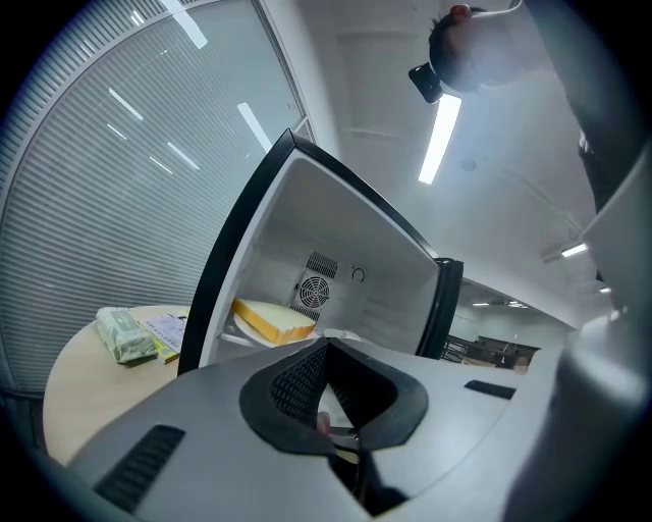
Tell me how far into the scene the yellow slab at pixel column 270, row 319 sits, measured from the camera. 7.9 in
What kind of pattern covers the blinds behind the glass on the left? Thin horizontal stripes
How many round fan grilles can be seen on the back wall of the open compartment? Just one
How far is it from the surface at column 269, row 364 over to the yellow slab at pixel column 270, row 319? 5.6 in
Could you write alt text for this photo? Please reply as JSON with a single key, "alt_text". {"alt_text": "Fisheye view of an open white compartment with a dark rim, holding what looks like a slice of bread, beside a round wooden table in a bright office."}
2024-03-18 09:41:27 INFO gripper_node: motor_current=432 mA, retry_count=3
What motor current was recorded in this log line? The recorded motor current was 432 mA.
